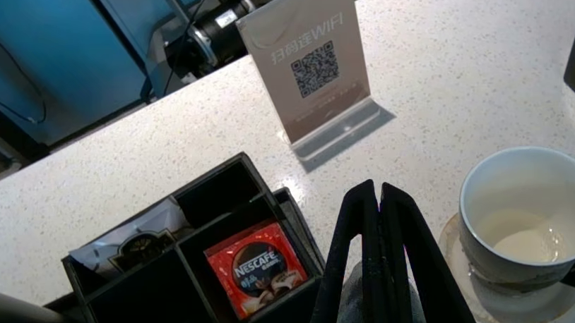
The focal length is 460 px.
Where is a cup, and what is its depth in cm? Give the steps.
Position in the image: (506, 269)
Edges: (544, 148), (547, 286)
Size in pixels = √((547 − 544)² + (286 − 148)²) = 138 px
True size ≈ 9.4 cm
Depth = focal length × true size ÷ size in pixels = 460 × 9.4 ÷ 138 = 31.3 cm
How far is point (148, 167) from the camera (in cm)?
49.6
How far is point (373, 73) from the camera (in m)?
0.506
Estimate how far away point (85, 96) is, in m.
1.643
